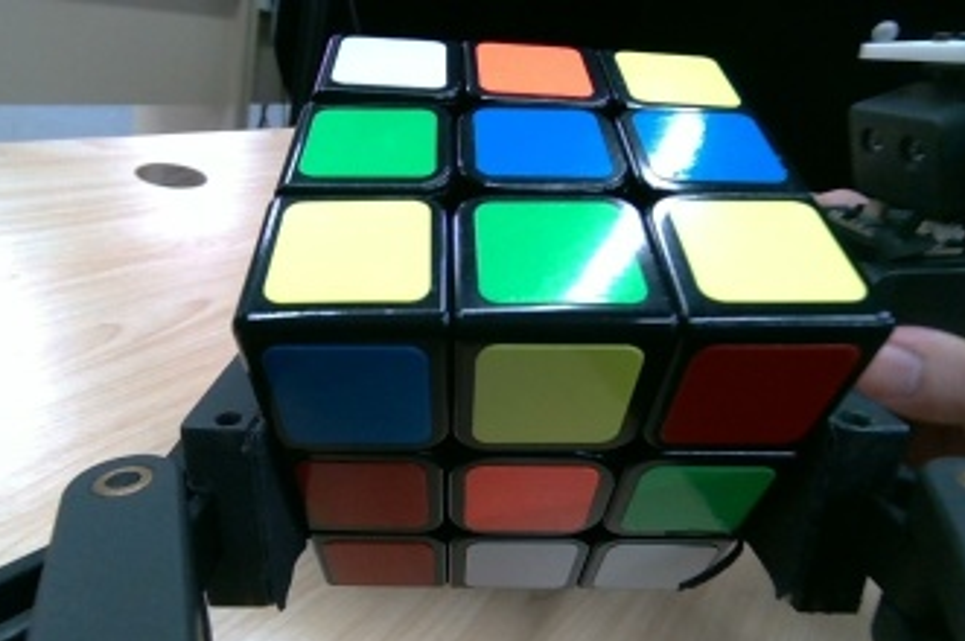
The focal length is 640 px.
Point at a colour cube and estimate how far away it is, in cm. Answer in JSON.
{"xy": [561, 327], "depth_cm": 6.5}
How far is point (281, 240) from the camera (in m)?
0.071
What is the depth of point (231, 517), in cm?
7.6
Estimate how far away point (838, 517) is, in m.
0.076
